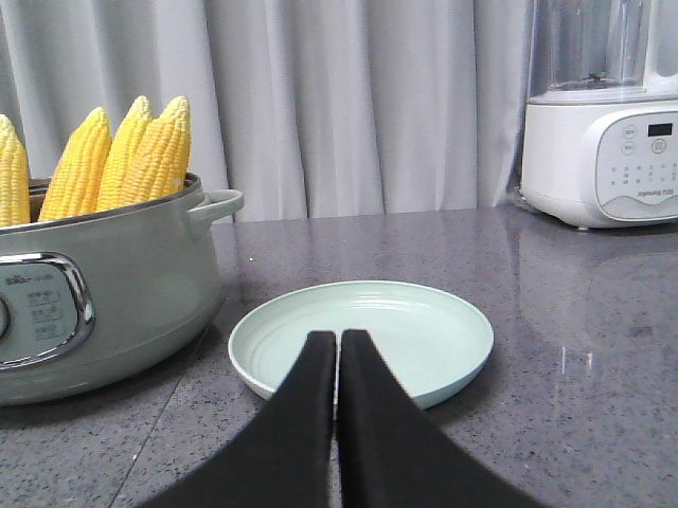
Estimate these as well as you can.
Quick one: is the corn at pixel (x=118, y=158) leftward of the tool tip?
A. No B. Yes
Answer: B
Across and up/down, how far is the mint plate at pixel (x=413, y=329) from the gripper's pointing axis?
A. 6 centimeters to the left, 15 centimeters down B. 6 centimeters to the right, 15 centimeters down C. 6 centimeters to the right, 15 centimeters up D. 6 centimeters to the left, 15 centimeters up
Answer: B
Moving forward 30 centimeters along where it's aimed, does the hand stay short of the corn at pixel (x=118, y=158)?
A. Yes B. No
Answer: A
